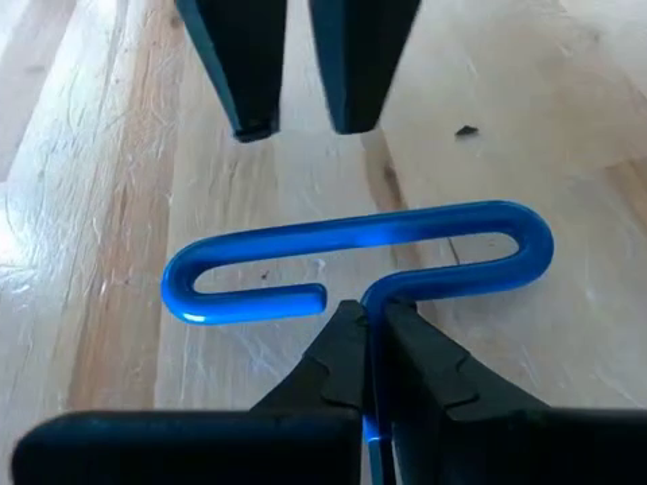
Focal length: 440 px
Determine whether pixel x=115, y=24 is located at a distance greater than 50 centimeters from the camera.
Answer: No
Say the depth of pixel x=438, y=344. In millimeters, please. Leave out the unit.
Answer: 79
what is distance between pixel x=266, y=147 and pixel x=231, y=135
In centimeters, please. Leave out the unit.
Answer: 2.0
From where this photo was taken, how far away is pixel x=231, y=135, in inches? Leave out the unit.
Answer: 7.4
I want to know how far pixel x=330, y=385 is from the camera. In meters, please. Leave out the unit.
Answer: 0.064
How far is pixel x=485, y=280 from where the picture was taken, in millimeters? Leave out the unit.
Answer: 107
